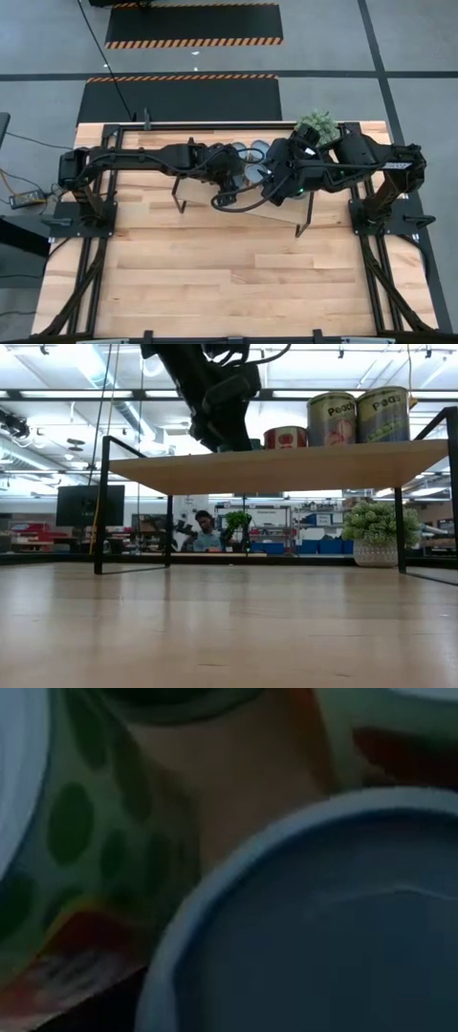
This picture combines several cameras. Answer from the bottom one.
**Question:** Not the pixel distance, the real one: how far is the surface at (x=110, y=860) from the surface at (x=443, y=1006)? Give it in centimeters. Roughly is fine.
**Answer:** 5

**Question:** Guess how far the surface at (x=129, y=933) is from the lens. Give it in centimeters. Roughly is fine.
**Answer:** 11

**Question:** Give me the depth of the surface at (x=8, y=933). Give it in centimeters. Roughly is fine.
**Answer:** 8

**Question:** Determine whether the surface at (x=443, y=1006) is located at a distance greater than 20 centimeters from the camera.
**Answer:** No.

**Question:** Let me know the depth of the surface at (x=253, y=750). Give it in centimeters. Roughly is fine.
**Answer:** 13

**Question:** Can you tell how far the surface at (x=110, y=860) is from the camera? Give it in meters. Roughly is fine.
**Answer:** 0.09

